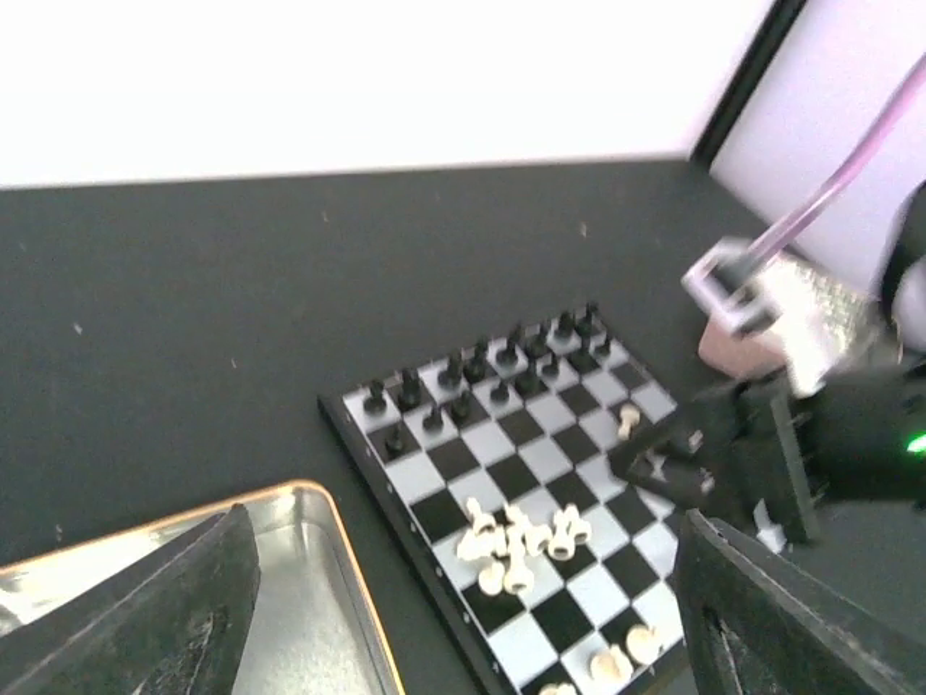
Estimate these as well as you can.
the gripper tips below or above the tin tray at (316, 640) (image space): above
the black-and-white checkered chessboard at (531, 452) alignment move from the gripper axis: 4.5 centimetres right / 18.2 centimetres down
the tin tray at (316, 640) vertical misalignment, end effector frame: 22.0 centimetres down
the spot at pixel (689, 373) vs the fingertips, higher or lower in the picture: higher
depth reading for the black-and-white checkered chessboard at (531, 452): 42.7 centimetres
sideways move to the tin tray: 8.9 centimetres left
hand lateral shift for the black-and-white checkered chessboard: 4.5 centimetres right
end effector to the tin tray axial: 14.8 centimetres
